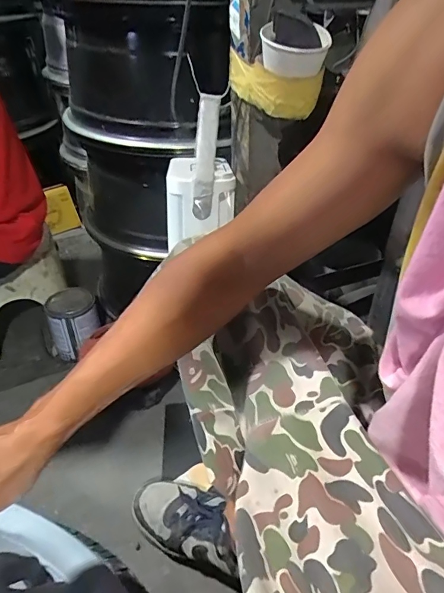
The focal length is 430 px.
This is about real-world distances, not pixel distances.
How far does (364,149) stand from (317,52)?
0.29 meters

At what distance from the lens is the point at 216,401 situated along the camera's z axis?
1.767 ft

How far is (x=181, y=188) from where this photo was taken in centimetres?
59.6

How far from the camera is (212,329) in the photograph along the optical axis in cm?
43.1

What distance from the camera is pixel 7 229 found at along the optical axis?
0.79 meters

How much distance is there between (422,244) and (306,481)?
21.0cm

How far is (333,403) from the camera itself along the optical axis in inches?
15.40

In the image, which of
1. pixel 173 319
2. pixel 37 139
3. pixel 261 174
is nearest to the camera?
pixel 173 319

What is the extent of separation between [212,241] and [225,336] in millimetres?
112

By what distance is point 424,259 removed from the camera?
24.6 centimetres

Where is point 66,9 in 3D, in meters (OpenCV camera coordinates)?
(-0.269, -0.494, 0.744)

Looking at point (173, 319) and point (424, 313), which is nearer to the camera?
point (424, 313)

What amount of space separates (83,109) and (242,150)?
0.37 meters

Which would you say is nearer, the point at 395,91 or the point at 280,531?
the point at 395,91

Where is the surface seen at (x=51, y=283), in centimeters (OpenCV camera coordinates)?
(-38.9, -2.9, 98.6)

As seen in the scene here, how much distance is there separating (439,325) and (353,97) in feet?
0.49

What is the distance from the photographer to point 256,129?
0.61 metres

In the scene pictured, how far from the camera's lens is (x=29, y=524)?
509 millimetres

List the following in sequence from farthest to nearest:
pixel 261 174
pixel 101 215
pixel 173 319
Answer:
pixel 101 215 > pixel 261 174 > pixel 173 319

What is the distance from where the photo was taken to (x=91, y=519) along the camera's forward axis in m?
0.72

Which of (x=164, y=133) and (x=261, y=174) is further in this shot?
(x=164, y=133)

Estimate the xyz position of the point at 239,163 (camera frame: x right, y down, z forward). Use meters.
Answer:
(0.027, -0.201, 0.653)

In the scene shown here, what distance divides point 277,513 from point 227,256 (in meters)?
0.22
